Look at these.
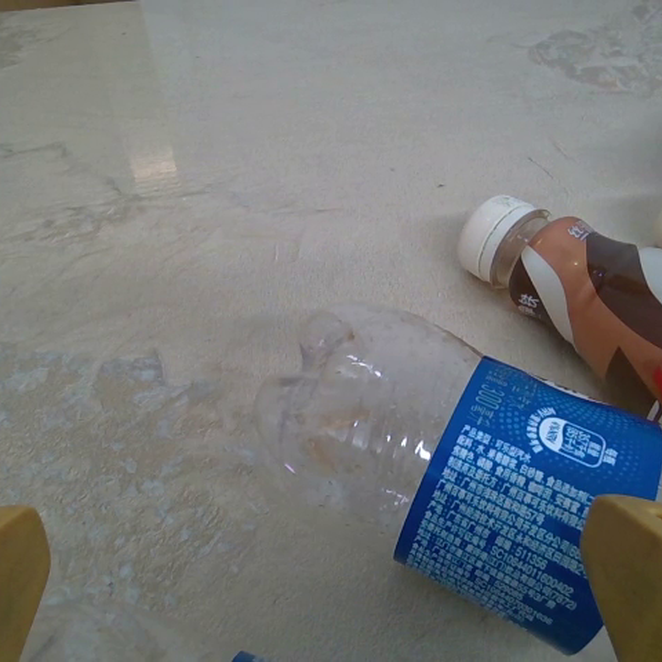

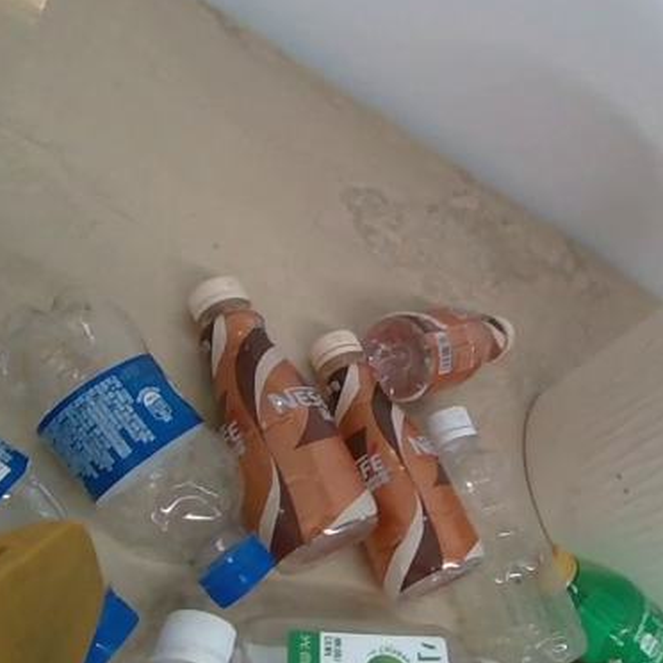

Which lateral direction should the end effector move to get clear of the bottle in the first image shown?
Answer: Left
